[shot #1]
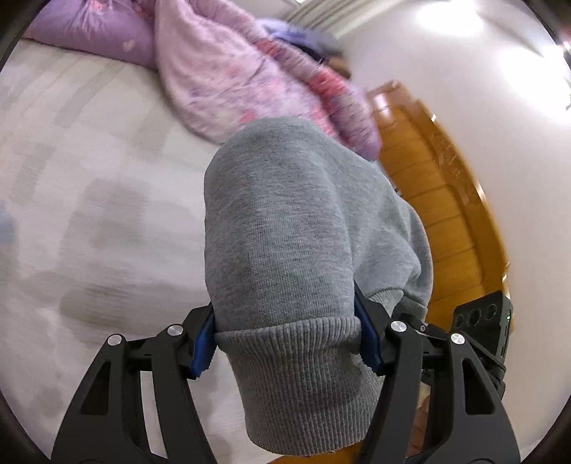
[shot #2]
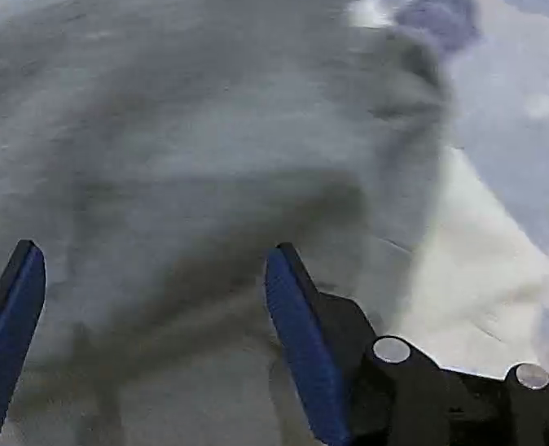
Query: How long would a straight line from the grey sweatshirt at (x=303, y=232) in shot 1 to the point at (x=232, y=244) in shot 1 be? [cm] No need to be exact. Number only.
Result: 3
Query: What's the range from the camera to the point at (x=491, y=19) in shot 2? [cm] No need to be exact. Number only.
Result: 35
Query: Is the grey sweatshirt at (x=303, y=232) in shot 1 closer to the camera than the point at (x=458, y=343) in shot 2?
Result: Yes.
